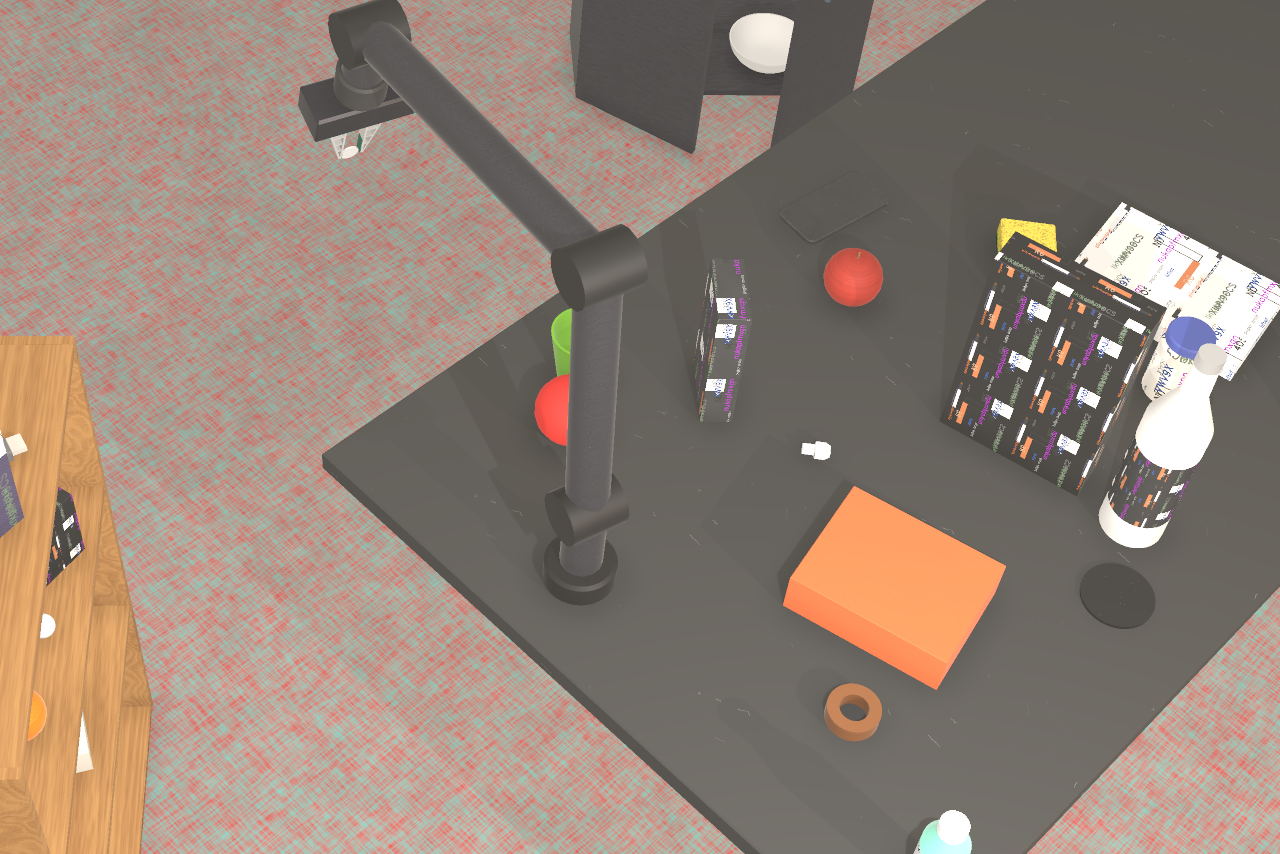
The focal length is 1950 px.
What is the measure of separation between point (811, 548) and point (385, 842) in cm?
108.3

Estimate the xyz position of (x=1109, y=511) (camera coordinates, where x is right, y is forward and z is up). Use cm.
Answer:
(53.9, 223.4, -9.7)

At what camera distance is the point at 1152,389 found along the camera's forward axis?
2.370m

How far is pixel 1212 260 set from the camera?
2508 mm

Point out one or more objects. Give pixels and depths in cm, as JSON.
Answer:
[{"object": "box", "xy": [894, 586], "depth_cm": 211.3}, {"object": "coaster", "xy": [1117, 596], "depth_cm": 219.5}]

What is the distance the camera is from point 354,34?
79.90 inches

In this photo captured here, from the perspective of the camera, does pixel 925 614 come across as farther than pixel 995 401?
No

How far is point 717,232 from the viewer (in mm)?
2500

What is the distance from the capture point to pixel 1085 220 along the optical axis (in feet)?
8.442

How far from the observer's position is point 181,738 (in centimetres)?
299.3

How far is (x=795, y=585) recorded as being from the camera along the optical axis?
211.4 centimetres

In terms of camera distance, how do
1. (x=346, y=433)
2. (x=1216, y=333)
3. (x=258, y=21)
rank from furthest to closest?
(x=258, y=21) → (x=346, y=433) → (x=1216, y=333)

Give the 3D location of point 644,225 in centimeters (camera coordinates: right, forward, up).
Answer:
(0.9, 375.9, 38.9)

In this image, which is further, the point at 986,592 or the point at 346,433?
the point at 346,433

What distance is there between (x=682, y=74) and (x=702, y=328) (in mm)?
1577

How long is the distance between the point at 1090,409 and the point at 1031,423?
0.289 ft

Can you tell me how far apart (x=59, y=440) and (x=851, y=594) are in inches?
36.42

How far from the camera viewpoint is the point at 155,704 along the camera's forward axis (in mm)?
3025
